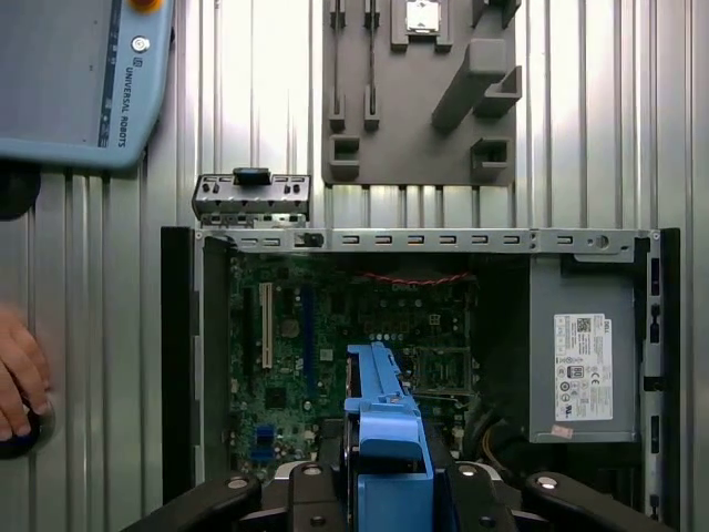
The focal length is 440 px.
Is the gap between the camera and the spot at x=678, y=387 smaller than 7 in? no
Can you tell how far the spot at x=522, y=273 is from the camera? 12.9 in
In this image, is the spot at x=479, y=306 over 24 in away from the camera? no
Of the two, the spot at x=214, y=89 and the spot at x=192, y=459, which one is farther back? the spot at x=214, y=89
how far is it the spot at x=479, y=306 to the spot at x=242, y=452 11.2 in
Would you say the spot at x=242, y=452 sits under 9 in away from the camera? no
